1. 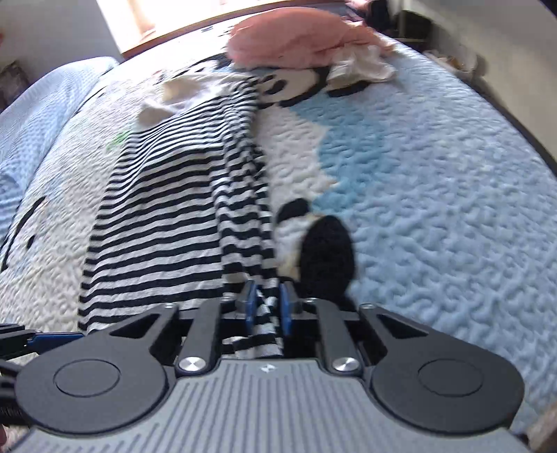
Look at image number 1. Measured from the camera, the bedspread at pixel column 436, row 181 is one hundred eighty-eight millimetres away.
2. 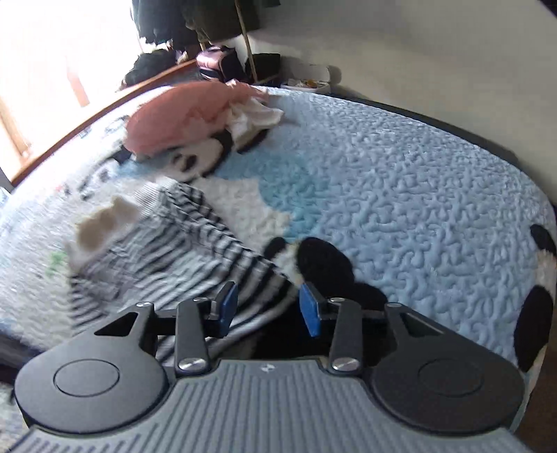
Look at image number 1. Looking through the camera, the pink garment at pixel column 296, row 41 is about three hundred twenty-eight millimetres away.
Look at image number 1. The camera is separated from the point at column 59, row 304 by one hundred ninety-five millimetres.
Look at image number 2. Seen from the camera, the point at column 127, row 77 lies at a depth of one thousand three hundred forty-eight millimetres.
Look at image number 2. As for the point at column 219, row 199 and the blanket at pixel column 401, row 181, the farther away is the point at column 219, row 199.
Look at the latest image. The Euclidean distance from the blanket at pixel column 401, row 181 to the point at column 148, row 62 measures one thousand eight hundred fifty-nine millimetres.
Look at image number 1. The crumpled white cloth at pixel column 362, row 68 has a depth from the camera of two hundred ninety-two millimetres.
